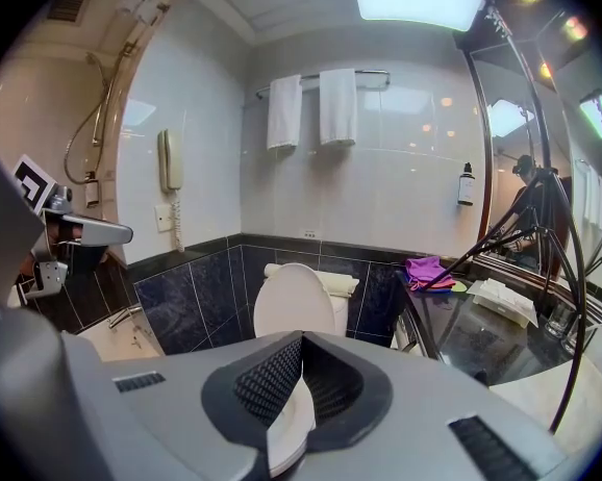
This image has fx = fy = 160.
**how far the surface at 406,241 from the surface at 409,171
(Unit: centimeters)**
Roughly 28.3 centimeters.

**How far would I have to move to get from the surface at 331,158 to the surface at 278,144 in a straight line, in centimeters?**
They're about 22.7 centimeters apart.

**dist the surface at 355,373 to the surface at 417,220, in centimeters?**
~68.1 centimeters

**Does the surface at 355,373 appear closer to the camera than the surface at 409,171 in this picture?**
Yes

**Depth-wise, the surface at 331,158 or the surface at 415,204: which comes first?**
Should be the surface at 415,204.

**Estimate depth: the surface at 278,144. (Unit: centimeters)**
It's 58.9 centimeters away.

